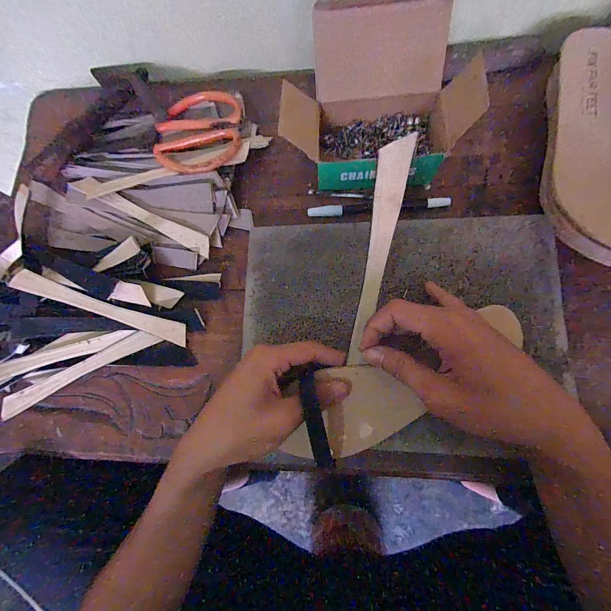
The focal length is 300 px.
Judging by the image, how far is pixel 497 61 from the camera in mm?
334

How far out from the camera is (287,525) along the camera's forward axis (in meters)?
0.632

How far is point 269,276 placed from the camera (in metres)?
0.304

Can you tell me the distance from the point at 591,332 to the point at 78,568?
0.580 m

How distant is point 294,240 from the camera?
12.26 inches

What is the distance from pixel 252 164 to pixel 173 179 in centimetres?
8.6

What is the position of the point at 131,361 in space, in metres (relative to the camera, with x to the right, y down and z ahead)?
(-0.184, 0.059, 0.312)

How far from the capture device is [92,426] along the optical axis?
306 mm

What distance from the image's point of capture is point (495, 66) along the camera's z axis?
1.100ft

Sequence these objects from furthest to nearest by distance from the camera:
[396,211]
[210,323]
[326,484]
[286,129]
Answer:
[326,484] → [210,323] → [286,129] → [396,211]

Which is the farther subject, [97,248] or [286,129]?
[97,248]

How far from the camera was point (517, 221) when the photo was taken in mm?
301

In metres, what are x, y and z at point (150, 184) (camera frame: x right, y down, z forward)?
(-0.169, -0.131, 0.327)

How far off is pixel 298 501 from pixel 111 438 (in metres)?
0.481

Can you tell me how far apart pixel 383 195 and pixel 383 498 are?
0.648 m

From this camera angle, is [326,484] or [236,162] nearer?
[236,162]

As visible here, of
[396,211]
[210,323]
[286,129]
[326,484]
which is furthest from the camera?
[326,484]

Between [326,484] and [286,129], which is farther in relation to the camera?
[326,484]

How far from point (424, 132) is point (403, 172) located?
0.174 metres

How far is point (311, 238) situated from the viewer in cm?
31.0

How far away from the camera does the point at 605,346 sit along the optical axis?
11.21 inches

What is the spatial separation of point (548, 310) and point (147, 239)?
39.9 cm

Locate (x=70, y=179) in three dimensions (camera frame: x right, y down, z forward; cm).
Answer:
(-27.2, -14.6, 34.7)
